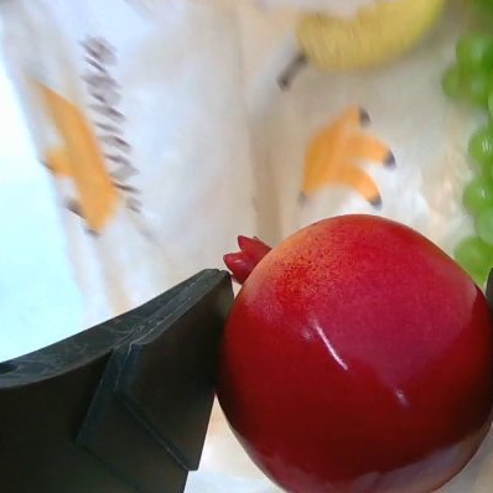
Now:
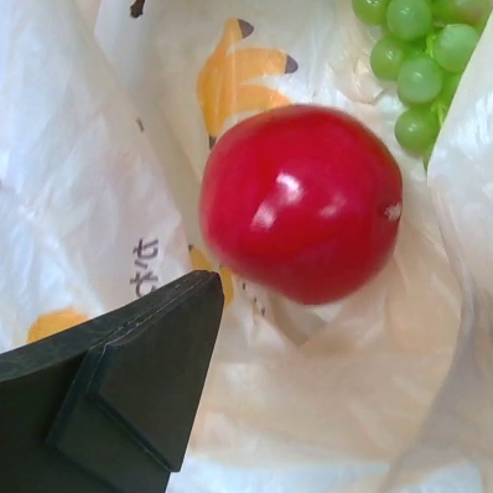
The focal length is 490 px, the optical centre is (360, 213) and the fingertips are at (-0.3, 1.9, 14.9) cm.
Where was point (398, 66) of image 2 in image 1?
[483, 206]
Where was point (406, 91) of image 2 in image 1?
[481, 231]
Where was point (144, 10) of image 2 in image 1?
[290, 85]
